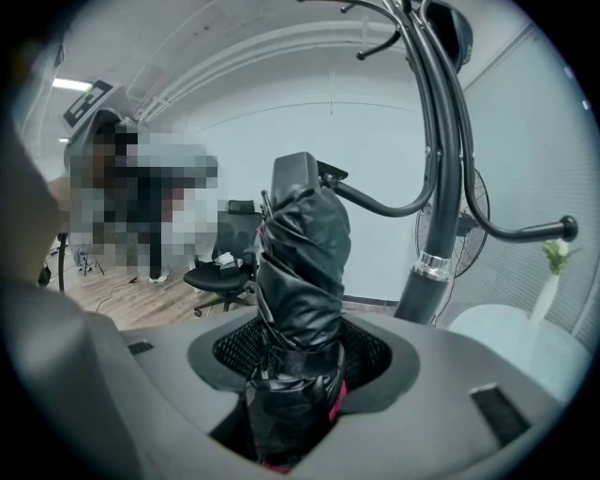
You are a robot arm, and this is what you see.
folded black umbrella pixel: (302, 253)
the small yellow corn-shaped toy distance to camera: not visible
